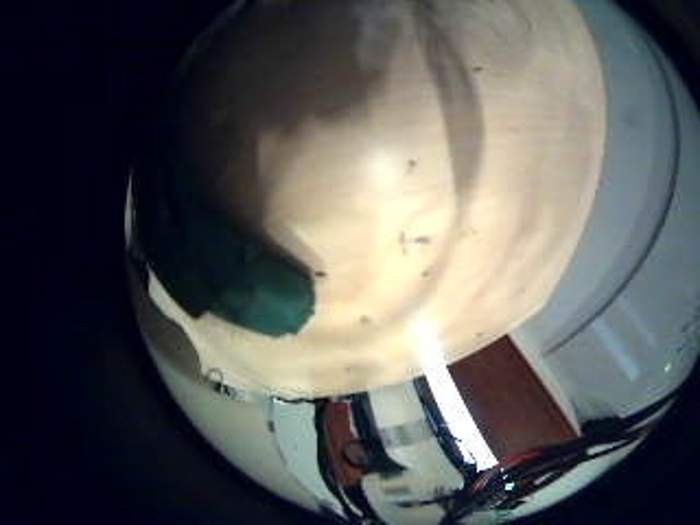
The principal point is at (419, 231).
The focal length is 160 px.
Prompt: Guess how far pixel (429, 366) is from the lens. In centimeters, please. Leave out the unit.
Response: 19

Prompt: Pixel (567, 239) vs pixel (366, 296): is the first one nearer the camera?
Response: nope

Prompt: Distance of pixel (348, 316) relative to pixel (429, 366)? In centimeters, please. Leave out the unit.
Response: 19

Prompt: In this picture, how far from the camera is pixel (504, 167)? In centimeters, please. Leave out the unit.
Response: 7

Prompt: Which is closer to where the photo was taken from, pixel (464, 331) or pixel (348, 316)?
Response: pixel (348, 316)

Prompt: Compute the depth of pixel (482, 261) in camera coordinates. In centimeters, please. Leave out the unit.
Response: 9

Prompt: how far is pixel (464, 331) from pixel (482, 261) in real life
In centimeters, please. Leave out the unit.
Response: 10

